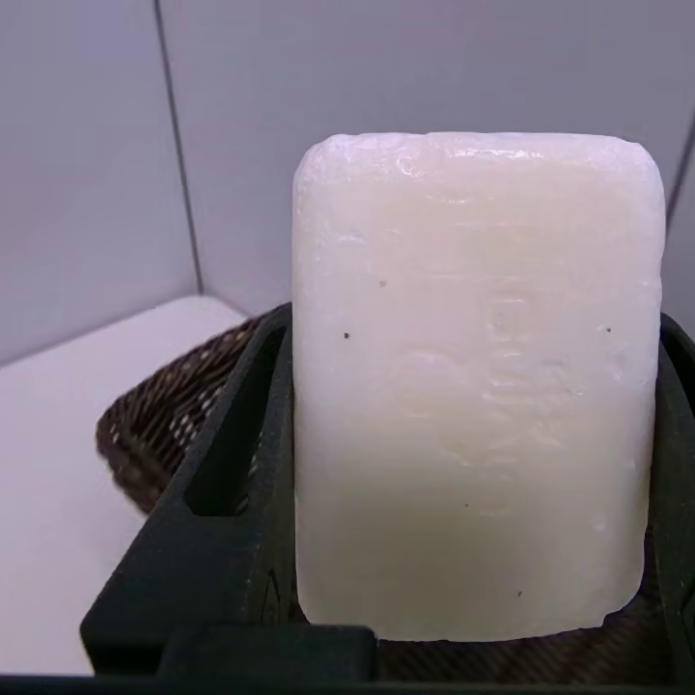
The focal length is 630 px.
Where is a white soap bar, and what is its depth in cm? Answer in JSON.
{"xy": [477, 239], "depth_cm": 10.2}
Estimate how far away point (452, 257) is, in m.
0.10
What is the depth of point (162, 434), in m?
0.32
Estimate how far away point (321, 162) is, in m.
0.10
